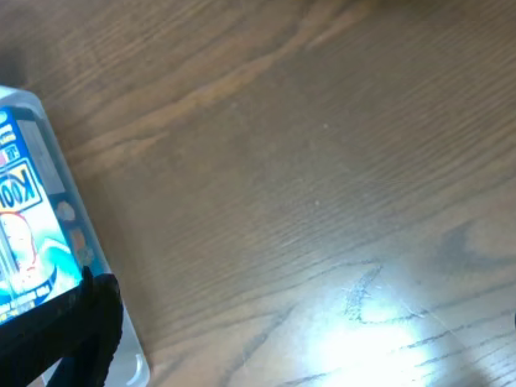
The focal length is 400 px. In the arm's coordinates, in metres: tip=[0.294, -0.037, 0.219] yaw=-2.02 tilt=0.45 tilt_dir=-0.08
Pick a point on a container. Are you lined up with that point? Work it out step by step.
Container: pixel (12, 246)
Spot straight below the gripper: (368, 204)
Gap right in the picture ≈ -0.299 m
Gap up in the picture ≈ -0.040 m
Picture right, in the arm's axes = (cos(yaw), sin(yaw)) = (cos(-2.02), sin(-2.02)) = (-0.434, -0.901)
Picture up, in the arm's axes = (-sin(yaw), cos(yaw)) = (0.901, -0.434)
Move = gap right × picture right + gap up × picture up = -0.299 × (-0.434, -0.901) + (-0.040) × (0.901, -0.434) = (0.094, 0.287) m
Goal = tip + move = (0.294, -0.037) + (0.094, 0.287) = (0.388, 0.250) m
Length of the move = √(0.094² + 0.287²) = 0.302 m
Lined up (within 0.02 m)? 0.302 ≥ 0.02, so no
